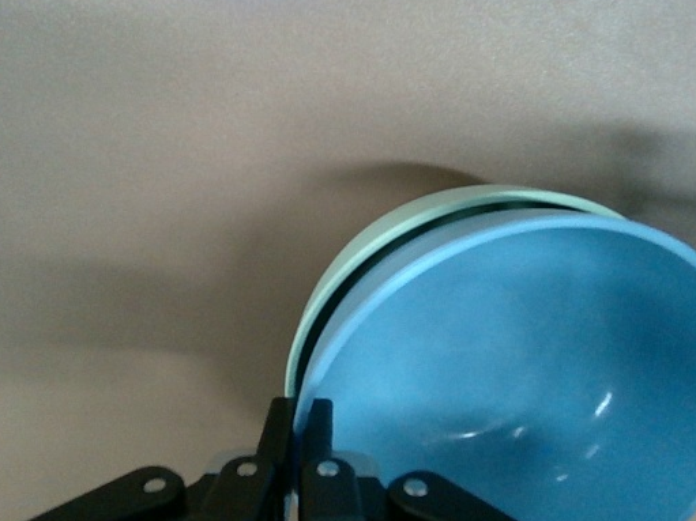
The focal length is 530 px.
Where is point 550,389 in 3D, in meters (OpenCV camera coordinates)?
(0.076, 0.049, 0.201)

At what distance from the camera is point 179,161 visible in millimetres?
186

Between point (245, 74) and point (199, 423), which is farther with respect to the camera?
point (199, 423)

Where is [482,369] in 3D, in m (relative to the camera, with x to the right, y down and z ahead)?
(0.051, 0.041, 0.202)

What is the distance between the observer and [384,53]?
178mm

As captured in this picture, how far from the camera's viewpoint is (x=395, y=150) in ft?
0.63

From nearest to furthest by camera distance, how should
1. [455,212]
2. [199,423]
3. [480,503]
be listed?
[480,503], [455,212], [199,423]

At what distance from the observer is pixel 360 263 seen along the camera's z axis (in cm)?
16.1

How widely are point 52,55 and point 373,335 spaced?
5.62 inches

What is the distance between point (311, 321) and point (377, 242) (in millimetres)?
32

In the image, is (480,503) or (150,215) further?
(150,215)

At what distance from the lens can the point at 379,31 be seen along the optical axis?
17.5cm

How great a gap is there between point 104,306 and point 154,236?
3.8 centimetres

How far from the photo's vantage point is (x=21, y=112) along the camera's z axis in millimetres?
173

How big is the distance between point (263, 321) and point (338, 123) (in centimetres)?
8.5

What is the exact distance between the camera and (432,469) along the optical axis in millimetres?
198

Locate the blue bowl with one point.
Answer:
(534, 367)

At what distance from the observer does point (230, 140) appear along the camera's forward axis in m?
0.18

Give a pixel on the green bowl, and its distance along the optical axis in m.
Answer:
(439, 208), 0.161 m
